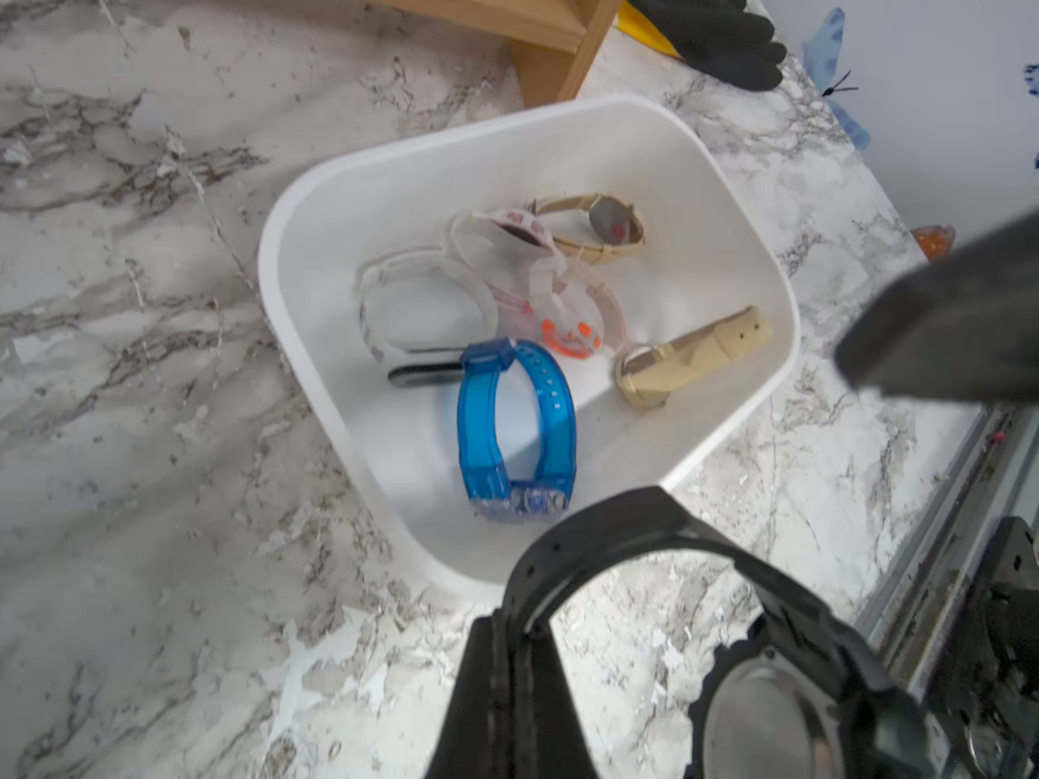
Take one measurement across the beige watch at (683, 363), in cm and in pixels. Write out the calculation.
True size ≈ 7.7 cm
Opposite edges: (619, 388), (771, 331)
Size in pixels = √((771 - 619)² + (388 - 331)²) = 162 px
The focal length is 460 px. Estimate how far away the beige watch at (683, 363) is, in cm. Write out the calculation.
Distance = focal length × true size / size in pixels = 460 × 7.7 / 162 = 21.9 cm
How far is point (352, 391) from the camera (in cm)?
20.2
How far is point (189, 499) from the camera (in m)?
0.17
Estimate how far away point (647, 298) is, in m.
0.29
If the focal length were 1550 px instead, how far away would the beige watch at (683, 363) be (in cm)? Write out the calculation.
Distance = focal length × true size / size in pixels = 1550 × 7.7 / 162 = 73.7 cm
